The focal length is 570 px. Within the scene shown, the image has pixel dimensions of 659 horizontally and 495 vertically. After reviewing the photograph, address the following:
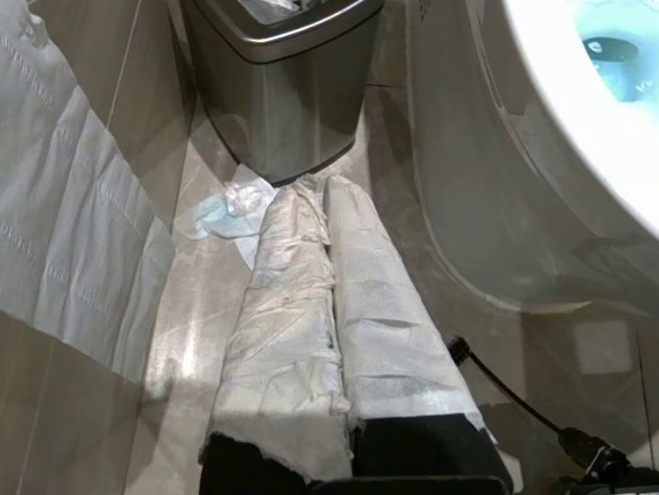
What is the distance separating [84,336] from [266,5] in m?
0.473

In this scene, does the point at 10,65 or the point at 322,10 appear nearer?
the point at 10,65

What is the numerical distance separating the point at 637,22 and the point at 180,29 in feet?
1.781

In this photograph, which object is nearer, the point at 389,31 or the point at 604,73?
the point at 604,73

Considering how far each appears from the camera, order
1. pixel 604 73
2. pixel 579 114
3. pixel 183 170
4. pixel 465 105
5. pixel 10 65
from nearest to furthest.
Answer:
pixel 10 65 → pixel 579 114 → pixel 465 105 → pixel 604 73 → pixel 183 170

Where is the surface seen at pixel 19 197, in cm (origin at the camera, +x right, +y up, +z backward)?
(-12.8, 2.1, -22.1)

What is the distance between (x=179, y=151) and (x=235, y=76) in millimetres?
230

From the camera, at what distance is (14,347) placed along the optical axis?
384 mm

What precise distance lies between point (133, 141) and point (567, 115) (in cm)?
43.8

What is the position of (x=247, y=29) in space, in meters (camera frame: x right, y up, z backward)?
(-0.083, 0.219, -0.560)

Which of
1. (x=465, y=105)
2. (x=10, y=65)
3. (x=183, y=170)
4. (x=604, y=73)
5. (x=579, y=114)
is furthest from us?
(x=183, y=170)

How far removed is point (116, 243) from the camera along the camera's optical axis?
1.050ft

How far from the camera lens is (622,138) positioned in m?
0.387

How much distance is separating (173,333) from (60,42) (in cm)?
43.2

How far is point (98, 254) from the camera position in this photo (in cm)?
29.9

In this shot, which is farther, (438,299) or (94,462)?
(438,299)

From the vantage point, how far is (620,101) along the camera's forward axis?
637mm

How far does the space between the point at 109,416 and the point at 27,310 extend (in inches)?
16.07

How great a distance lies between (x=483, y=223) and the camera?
0.602 metres

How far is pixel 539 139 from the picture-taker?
1.343ft

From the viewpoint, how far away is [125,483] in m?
0.679

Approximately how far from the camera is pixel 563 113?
0.393 m

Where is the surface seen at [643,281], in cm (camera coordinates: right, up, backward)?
(21.1, -2.3, -40.9)
